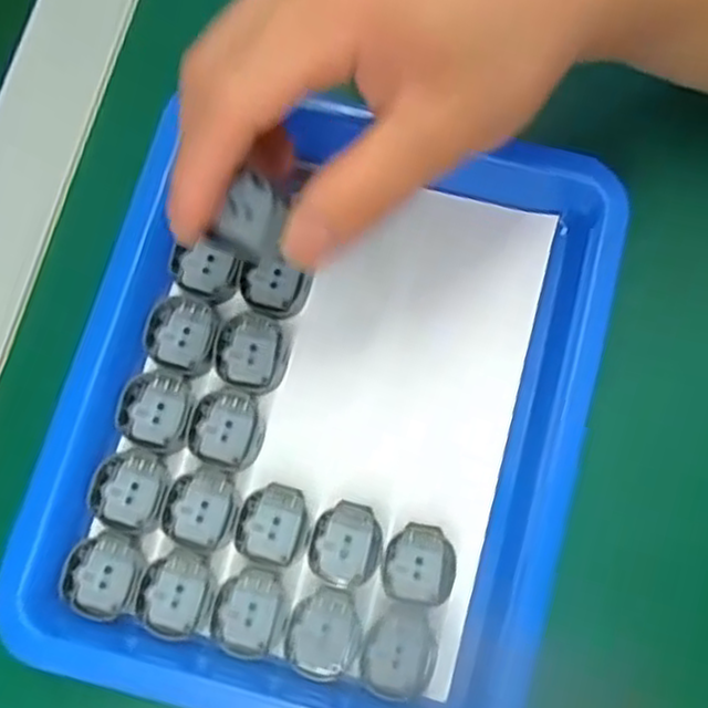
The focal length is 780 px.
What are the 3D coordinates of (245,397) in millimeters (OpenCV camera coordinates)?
(-39, 16, 284)

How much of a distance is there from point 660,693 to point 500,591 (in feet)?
0.296

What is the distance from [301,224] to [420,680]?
0.155 m

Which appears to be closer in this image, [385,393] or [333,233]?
[333,233]

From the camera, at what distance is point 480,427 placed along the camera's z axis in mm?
301

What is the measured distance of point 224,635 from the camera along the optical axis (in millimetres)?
263

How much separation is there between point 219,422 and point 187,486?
25 mm

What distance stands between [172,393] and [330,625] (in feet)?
0.326

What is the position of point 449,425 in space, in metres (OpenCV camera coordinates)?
(0.037, 0.028, 0.301)

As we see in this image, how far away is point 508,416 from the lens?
30.2 centimetres

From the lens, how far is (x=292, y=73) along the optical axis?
0.673 feet

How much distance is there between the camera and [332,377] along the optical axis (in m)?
0.298

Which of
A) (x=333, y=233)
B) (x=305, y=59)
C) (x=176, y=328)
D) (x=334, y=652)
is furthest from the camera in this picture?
(x=176, y=328)

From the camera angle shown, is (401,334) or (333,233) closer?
(333,233)

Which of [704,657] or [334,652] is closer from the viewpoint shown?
[334,652]

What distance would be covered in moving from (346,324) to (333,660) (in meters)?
0.122

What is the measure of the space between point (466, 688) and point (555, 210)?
7.00 inches

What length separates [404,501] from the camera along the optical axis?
0.950ft

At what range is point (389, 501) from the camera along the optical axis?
11.38 inches

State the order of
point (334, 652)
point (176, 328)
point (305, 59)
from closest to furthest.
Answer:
1. point (305, 59)
2. point (334, 652)
3. point (176, 328)

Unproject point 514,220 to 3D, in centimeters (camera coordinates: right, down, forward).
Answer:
(6.2, -5.1, 30.2)

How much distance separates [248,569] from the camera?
26.7cm

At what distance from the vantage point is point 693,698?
0.304m
